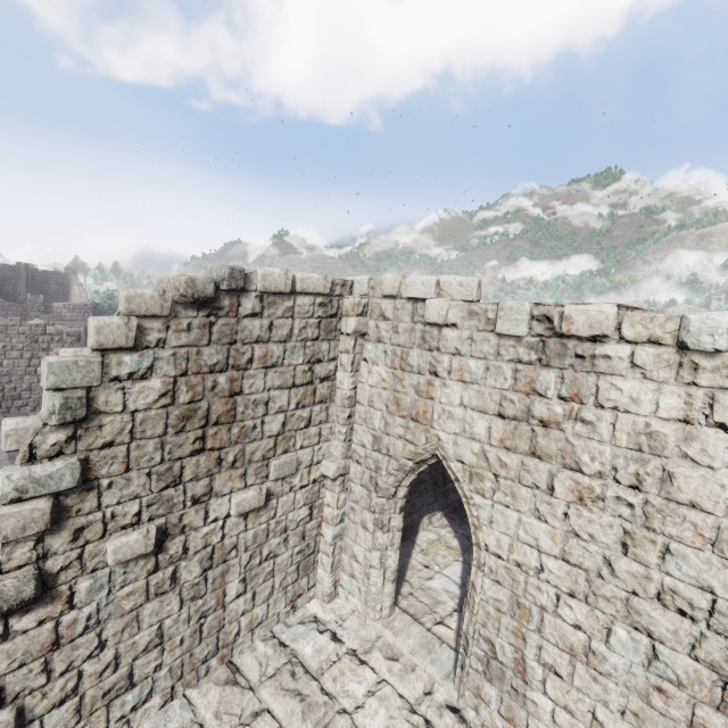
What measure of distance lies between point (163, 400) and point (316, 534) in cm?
443

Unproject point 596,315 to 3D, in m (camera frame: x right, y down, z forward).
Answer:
(2.77, -0.57, 4.33)

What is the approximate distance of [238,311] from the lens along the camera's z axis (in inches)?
221

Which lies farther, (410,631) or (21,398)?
(21,398)

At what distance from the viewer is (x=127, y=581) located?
5.10m

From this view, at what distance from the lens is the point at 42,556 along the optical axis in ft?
14.3

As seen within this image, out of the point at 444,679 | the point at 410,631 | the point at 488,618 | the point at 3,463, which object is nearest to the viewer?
the point at 488,618

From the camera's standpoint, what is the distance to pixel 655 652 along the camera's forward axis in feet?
13.7

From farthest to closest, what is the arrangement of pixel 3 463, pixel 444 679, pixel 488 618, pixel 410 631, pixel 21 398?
pixel 21 398 > pixel 3 463 > pixel 410 631 > pixel 444 679 > pixel 488 618

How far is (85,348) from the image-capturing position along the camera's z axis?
15.7 ft

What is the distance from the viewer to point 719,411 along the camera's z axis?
146 inches

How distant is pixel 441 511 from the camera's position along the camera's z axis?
11531mm

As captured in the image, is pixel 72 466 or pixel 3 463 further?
pixel 3 463

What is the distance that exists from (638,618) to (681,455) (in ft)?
6.70

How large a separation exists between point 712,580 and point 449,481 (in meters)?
8.07

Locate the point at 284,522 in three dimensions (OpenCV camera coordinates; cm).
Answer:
(-152, 305, 700)

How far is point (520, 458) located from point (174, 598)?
5638mm

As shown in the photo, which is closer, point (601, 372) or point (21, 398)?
point (601, 372)

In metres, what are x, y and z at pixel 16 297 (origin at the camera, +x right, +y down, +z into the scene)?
(-45.62, -8.74, 47.78)

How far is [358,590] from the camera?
24.8 ft

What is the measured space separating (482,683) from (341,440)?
4484mm

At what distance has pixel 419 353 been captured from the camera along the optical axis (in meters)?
6.20

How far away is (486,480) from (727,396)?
116 inches
